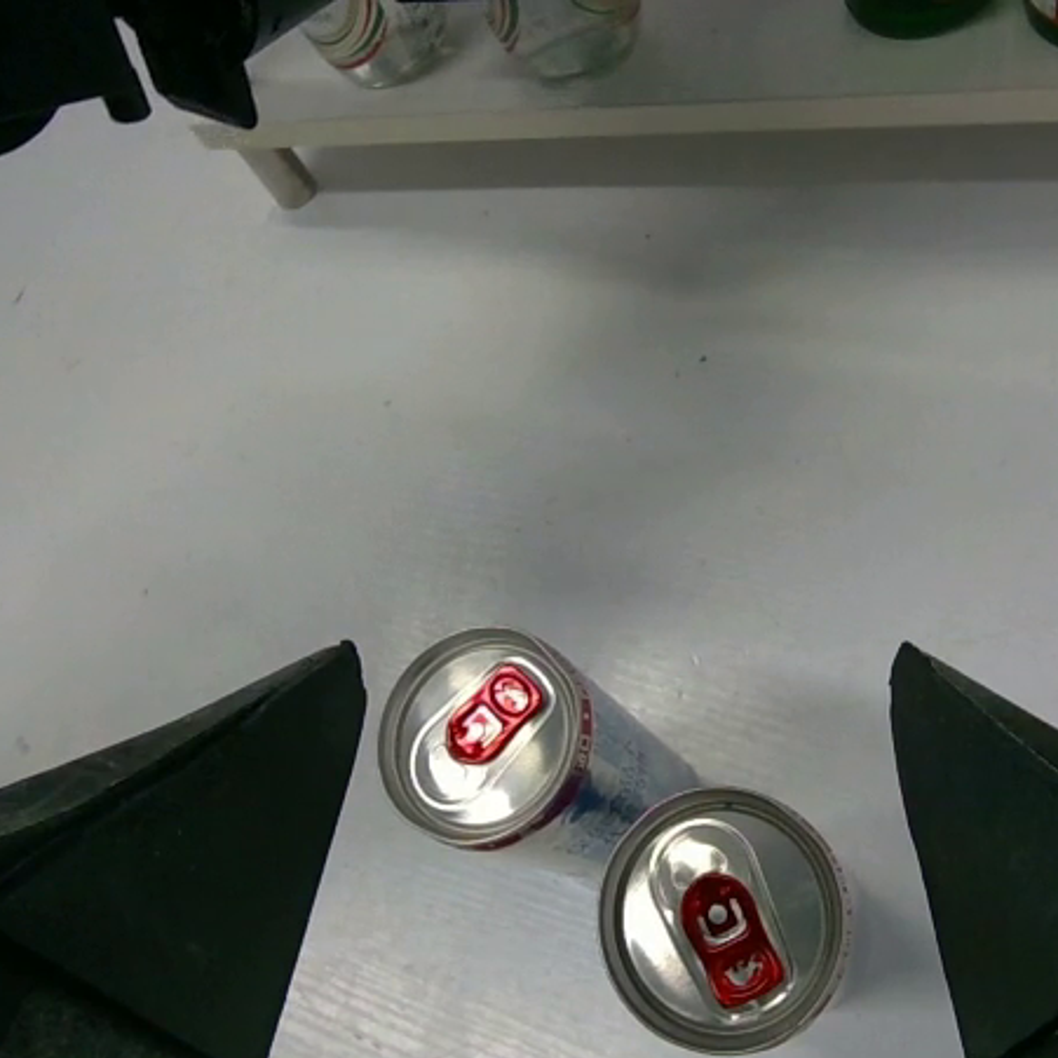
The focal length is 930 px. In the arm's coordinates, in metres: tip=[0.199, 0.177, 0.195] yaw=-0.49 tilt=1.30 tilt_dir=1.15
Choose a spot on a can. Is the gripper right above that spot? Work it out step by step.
Can: at (726, 920)
Going straight down, the gripper lands at: (790, 825)
Offset right in the picture ≈ 0.005 m (as if seen from straight overhead; perspective puts the point's pixel left of the landing spot)
Offset up in the picture ≈ -0.036 m
Picture right, in the arm's axes = (cos(yaw), sin(yaw)) = (cos(-0.49), sin(-0.49)) = (0.882, -0.471)
Picture up, in the arm's axes = (-sin(yaw), cos(yaw)) = (0.471, 0.882)
Move = offset right * picture right + offset up * picture up = 0.005 * (0.882, -0.471) + (-0.036) * (0.471, 0.882) = (-0.013, -0.034) m
Target = tip + move = (0.199, 0.177) + (-0.013, -0.034) = (0.186, 0.143) m
Distance to move = sqrt((-0.013)^2 + (-0.034)^2) = 0.036 m
Lined up (within 0.02 m)? 0.036 >= 0.02, so no
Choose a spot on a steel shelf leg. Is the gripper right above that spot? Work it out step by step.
Steel shelf leg: at (277, 170)
Going straight down, the gripper lands at: (790, 825)
Offset right in the picture ≈ -0.245 m
Offset up in the picture ≈ 0.336 m
Picture right, in the arm's axes = (cos(yaw), sin(yaw)) = (cos(-0.49), sin(-0.49)) = (0.882, -0.471)
Picture up, in the arm's axes = (-sin(yaw), cos(yaw)) = (0.471, 0.882)
Move = offset right * picture right + offset up * picture up = -0.245 * (0.882, -0.471) + 0.336 * (0.471, 0.882) = (-0.058, 0.412) m
Target = tip + move = (0.199, 0.177) + (-0.058, 0.412) = (0.141, 0.589) m
Distance to move = sqrt((-0.058)^2 + 0.412^2) = 0.416 m
Lined up (within 0.02 m)? 0.416 >= 0.02, so no
